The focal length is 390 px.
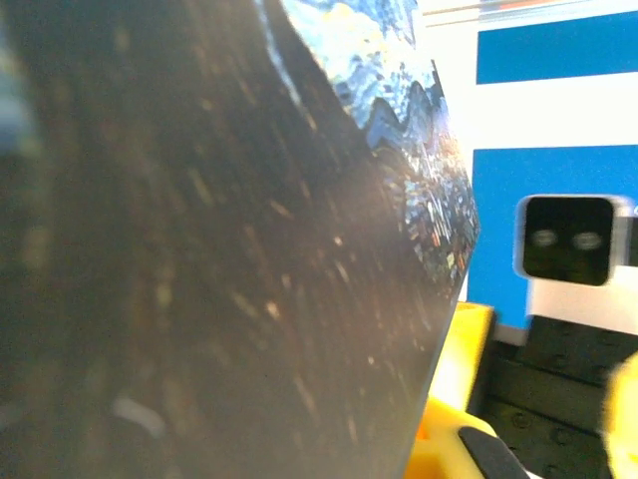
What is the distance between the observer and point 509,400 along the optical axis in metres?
0.179

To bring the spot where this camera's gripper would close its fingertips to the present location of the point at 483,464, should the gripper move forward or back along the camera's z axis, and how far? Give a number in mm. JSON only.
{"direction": "back", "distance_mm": 40}

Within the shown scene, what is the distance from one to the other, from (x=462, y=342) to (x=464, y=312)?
0.013m

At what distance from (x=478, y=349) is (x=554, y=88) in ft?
2.001

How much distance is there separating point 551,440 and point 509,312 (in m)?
0.488

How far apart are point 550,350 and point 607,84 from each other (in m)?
0.615

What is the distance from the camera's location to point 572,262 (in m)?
0.183

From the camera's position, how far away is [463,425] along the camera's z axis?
0.063m

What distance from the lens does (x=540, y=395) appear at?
0.564 feet

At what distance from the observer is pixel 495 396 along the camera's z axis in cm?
18.3

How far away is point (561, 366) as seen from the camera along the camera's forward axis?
17.0 cm

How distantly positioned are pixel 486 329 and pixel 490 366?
0.071 feet

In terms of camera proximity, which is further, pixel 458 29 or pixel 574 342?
pixel 458 29

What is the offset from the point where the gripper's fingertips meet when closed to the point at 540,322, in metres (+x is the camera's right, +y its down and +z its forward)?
(0.102, 0.004, 0.089)

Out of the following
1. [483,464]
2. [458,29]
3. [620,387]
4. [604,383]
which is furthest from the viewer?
[458,29]

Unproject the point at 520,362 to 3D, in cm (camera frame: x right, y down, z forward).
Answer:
(9.4, 5.8, 18.2)

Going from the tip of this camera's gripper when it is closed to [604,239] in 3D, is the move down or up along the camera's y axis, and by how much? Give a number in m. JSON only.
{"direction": "up", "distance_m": 0.035}

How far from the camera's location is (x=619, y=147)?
0.584 m

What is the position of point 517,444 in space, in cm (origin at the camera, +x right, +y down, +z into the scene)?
(8.6, 8.9, 16.9)

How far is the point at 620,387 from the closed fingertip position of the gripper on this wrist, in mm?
75

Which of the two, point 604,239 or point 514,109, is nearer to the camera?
point 604,239

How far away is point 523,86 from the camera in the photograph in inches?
25.05

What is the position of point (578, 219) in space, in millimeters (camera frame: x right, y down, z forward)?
(121, -9, 182)

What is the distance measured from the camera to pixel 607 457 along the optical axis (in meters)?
0.150

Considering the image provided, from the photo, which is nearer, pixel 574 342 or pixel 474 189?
pixel 574 342

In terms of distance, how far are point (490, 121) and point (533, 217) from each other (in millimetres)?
519

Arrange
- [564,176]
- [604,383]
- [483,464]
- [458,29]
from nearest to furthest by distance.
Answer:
[483,464] → [604,383] → [564,176] → [458,29]
